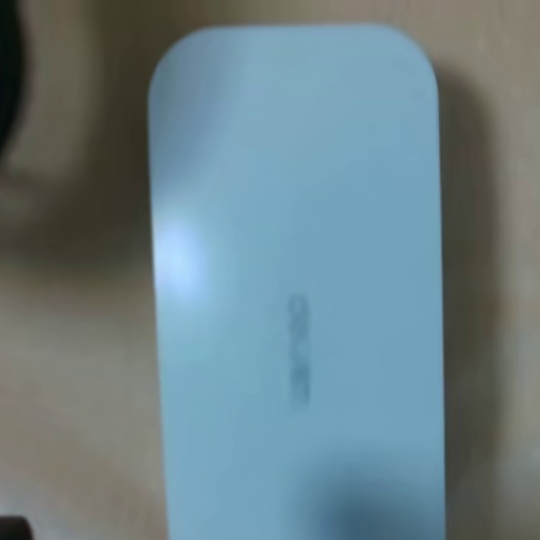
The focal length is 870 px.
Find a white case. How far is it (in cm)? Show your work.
Position in the image: (295, 325)
Edge pixels: (157, 333), (440, 325)
Span in pixels = √((440 - 157)² + (333 - 325)²) = 283 px
True span ≈ 6.0 cm
Depth = focal length × true span / span in pixels = 870 × 6.0 / 283 = 18.4 cm
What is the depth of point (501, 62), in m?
0.197
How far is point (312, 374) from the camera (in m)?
0.184
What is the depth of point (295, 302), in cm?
18.2
